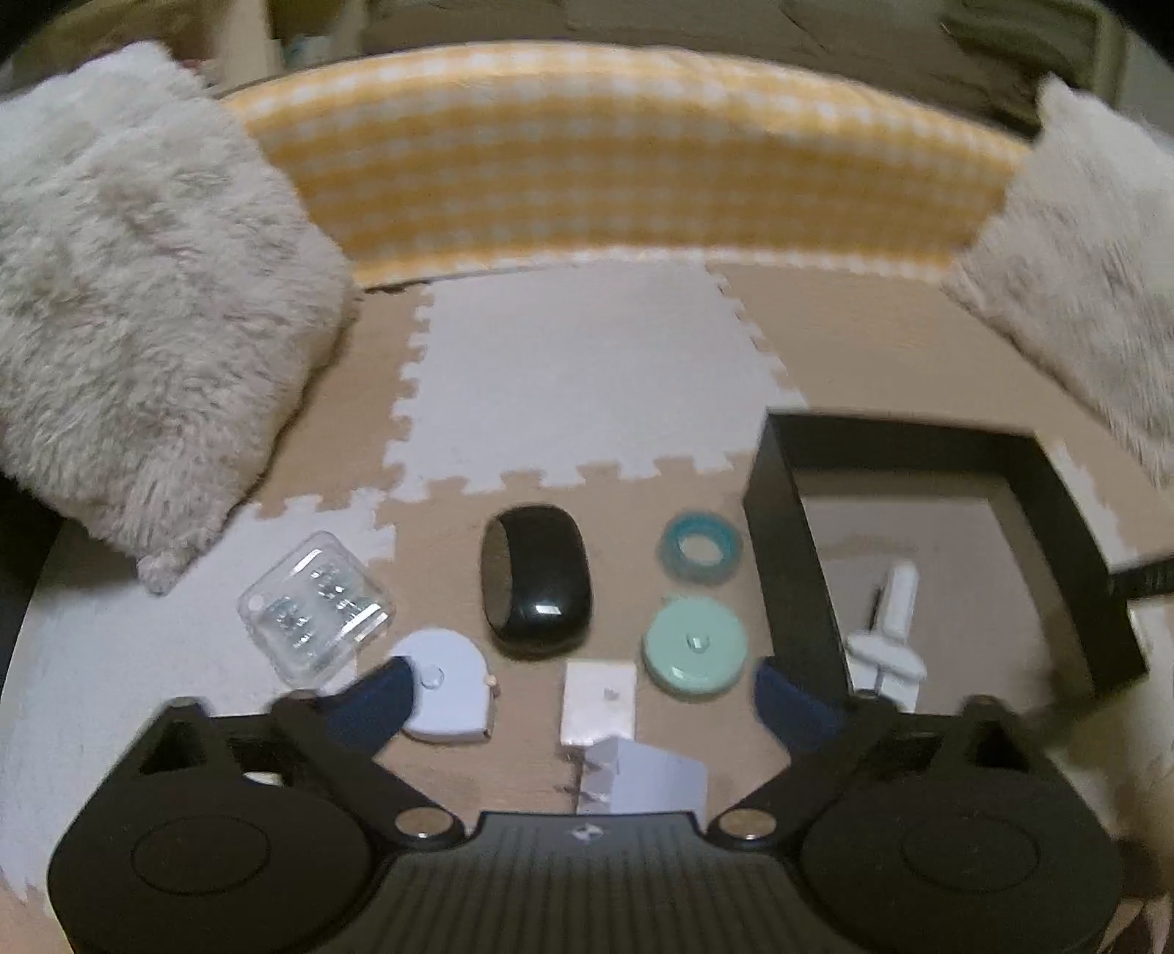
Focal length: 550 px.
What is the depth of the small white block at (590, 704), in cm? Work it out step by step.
Real size ≈ 3.1 cm
Endpoints: (562, 703), (636, 707)
Apparent size = √((636 - 562)² + (707 - 703)²) = 74 px
Distance = focal length · real size / apparent size = 550 · 3.1 / 74 = 23.0 cm
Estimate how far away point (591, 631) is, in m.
0.27
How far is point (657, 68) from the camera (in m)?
0.34
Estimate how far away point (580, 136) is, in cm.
38.0
